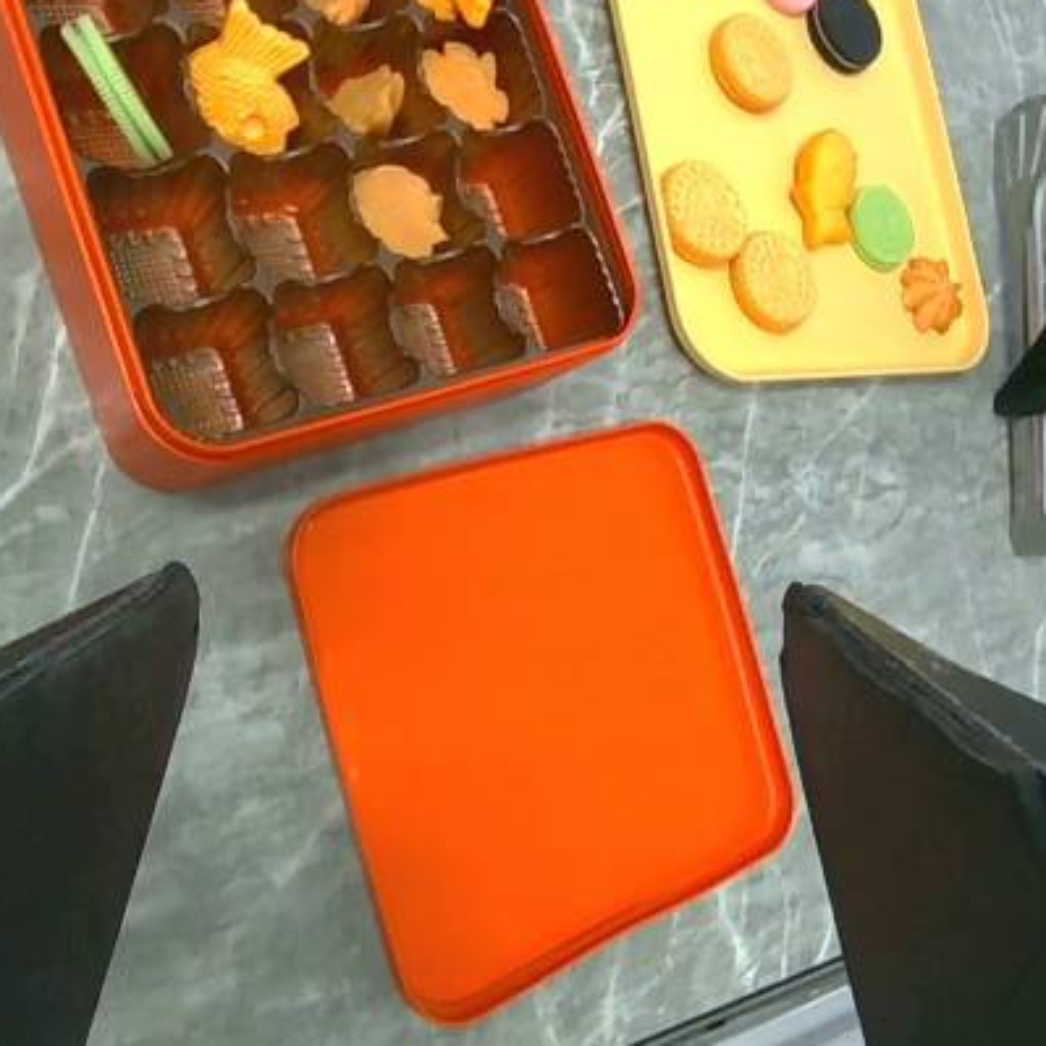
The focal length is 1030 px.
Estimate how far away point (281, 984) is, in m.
0.325
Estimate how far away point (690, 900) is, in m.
0.408
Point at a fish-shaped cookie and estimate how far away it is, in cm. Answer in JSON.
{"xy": [824, 184], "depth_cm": 50.4}
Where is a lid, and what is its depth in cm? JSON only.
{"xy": [530, 709], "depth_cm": 38.6}
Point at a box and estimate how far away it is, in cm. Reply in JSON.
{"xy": [85, 250], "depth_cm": 28.6}
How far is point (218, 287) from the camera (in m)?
0.346
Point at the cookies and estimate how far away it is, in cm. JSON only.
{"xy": [753, 61], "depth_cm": 50.0}
